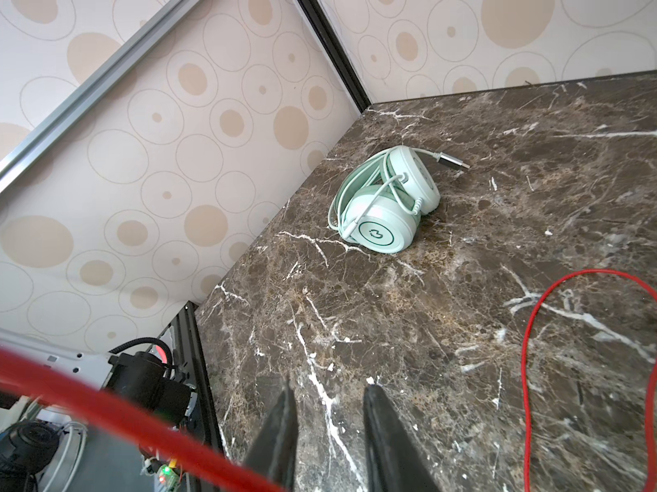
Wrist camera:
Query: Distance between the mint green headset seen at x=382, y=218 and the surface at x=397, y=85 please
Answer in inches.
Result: roughly 19.8in
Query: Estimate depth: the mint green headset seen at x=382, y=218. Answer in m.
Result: roughly 0.349m
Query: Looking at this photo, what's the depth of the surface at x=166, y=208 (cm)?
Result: roughly 66.2cm
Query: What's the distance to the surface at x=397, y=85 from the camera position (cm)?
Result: roughly 69.6cm
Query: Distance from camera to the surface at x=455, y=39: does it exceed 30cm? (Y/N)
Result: Y
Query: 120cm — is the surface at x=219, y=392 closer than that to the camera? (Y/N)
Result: Y
